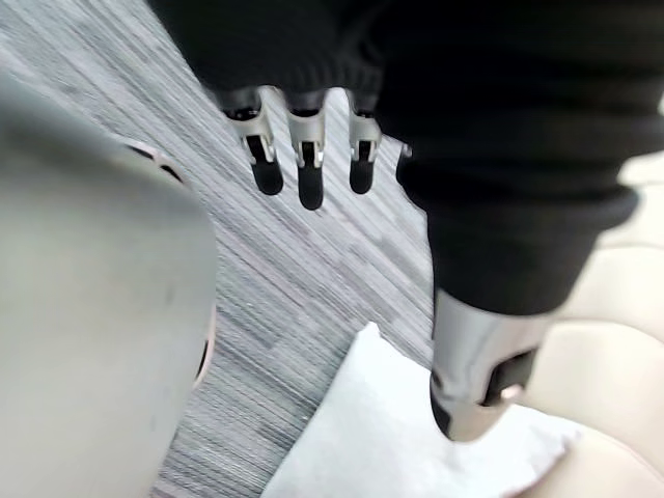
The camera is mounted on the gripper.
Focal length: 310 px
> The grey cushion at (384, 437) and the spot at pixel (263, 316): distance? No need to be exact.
30 centimetres
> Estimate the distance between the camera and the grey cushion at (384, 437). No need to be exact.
53 centimetres
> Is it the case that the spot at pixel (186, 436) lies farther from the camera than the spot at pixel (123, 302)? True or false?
true
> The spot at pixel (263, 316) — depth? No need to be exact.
58 centimetres
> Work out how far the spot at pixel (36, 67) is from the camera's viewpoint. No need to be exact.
47 centimetres
